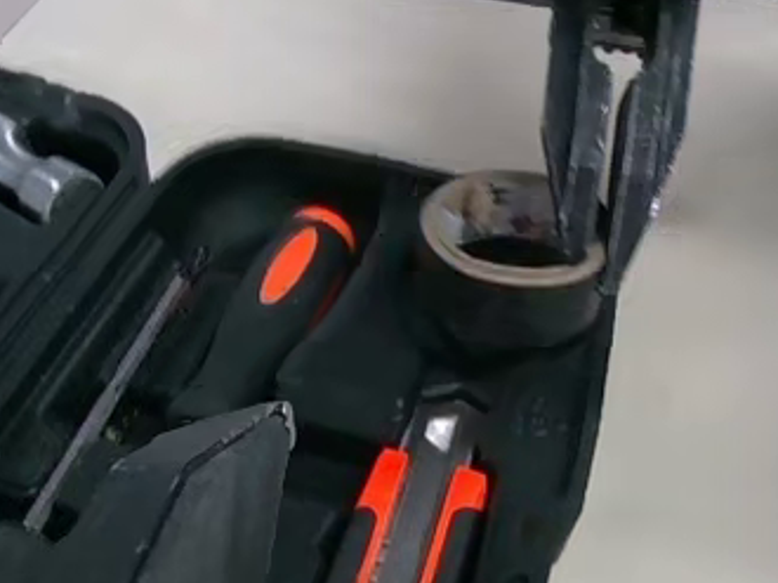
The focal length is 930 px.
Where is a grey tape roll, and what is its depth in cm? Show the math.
Pixel: (500, 291)
Edge pixels: (418, 261), (604, 261)
Size in the image = 604 − 418 = 186 px
True size ≈ 4.8 cm
Distance from the camera = focal length × true size / size in the image = 930 × 4.8 / 186 = 24.0 cm
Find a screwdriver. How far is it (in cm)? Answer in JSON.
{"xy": [291, 279], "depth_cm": 25.1}
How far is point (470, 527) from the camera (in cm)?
21.6
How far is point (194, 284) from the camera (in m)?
0.258
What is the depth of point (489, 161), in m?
0.318
